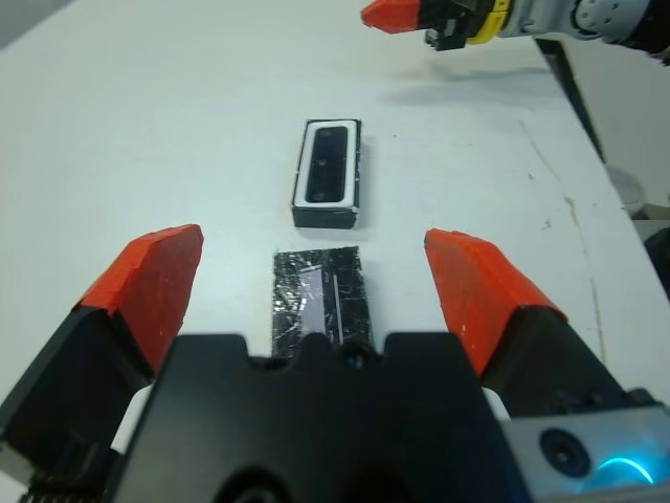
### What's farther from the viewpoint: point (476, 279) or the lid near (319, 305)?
It's the lid near (319, 305).

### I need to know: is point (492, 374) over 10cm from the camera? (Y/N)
N

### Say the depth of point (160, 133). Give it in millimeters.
I'd say 300mm.

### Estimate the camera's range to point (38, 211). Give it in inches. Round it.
Close to 10in.

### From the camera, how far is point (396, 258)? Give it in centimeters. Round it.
Roughly 21cm.

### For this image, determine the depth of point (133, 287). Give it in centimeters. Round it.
Estimated at 8cm.

